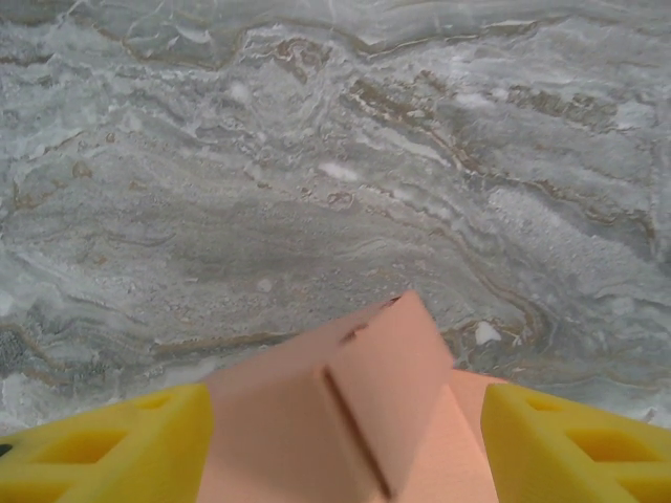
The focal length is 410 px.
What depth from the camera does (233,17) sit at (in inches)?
14.83

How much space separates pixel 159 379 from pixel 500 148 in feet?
1.136

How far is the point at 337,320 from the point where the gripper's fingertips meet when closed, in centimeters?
20.6

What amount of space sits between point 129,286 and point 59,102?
0.166 metres

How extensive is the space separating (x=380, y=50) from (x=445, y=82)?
2.73 inches

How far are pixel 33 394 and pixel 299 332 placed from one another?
0.592 feet

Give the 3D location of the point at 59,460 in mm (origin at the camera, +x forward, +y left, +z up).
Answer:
(65, 45, -33)

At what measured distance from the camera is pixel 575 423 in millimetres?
70

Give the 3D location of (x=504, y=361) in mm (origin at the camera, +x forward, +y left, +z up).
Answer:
(327, -131, -87)

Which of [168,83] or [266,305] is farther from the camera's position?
[168,83]

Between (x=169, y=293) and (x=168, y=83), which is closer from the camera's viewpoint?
(x=169, y=293)

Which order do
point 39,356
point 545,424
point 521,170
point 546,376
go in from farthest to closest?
point 521,170 → point 546,376 → point 39,356 → point 545,424

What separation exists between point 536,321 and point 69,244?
0.369 m

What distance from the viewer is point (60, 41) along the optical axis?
343mm

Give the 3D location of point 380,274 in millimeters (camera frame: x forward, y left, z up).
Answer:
(330, -32, -18)

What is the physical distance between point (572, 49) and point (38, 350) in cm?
55.7

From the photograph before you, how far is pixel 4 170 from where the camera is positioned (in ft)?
1.006

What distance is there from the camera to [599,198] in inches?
15.14

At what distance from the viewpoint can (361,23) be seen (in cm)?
39.8

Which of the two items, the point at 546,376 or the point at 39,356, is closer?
the point at 39,356

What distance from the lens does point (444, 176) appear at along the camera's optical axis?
36.5 centimetres

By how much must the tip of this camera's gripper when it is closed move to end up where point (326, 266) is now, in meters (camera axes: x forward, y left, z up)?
(0.232, 0.012, 0.024)

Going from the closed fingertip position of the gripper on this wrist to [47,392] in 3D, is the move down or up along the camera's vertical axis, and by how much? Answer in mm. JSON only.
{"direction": "down", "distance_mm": 59}

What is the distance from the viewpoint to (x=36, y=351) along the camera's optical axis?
0.277 m

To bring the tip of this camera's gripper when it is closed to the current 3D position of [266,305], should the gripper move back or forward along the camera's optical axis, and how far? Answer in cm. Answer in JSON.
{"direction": "forward", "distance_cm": 21.7}

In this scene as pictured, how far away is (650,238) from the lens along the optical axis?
381 mm

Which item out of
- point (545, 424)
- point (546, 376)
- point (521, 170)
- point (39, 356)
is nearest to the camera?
point (545, 424)
